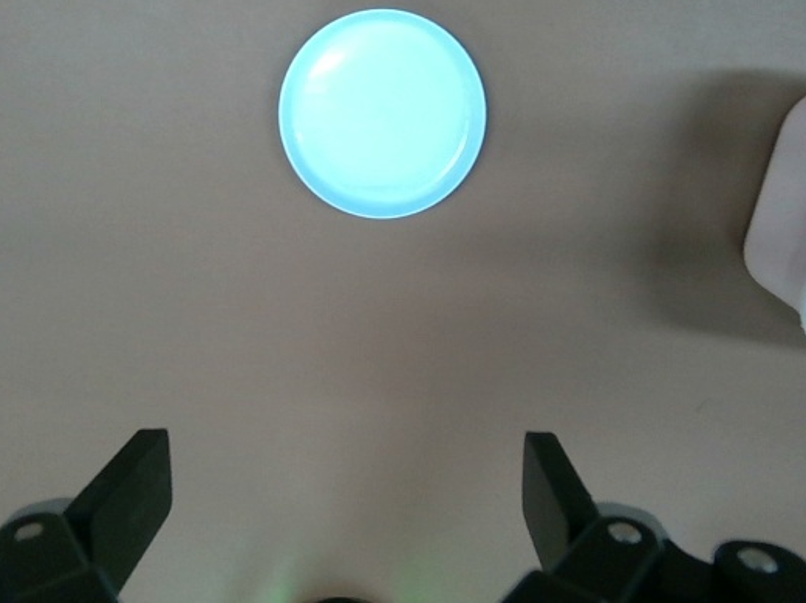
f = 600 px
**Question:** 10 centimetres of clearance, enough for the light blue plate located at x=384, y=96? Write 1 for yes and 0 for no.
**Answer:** 0

